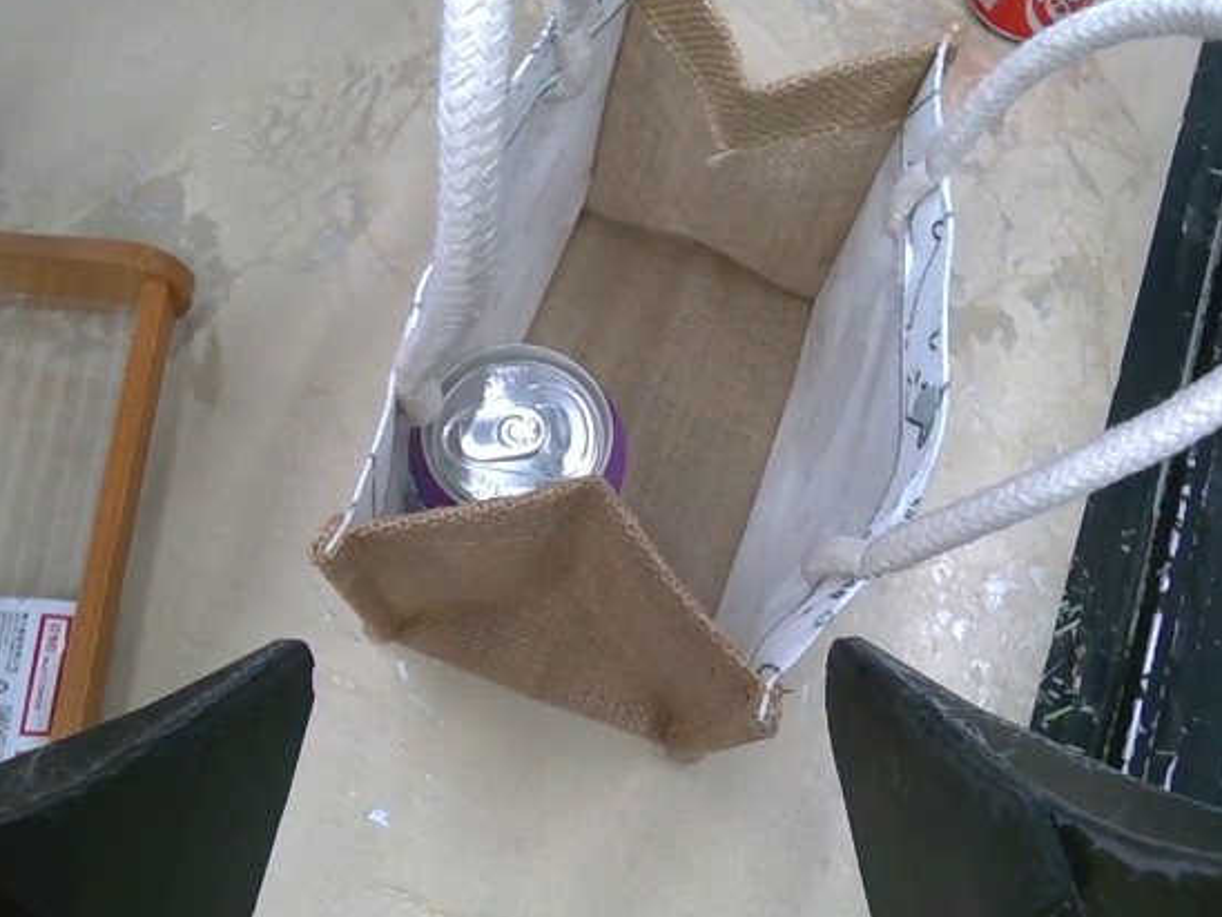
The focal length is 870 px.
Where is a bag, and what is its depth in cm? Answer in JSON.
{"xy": [656, 217], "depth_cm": 35.0}
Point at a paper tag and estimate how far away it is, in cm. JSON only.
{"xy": [16, 639], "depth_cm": 30.6}
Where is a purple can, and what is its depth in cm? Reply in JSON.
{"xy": [527, 422], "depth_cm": 24.8}
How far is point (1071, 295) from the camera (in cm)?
41.4
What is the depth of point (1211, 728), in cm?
35.5
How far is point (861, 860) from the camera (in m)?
0.130
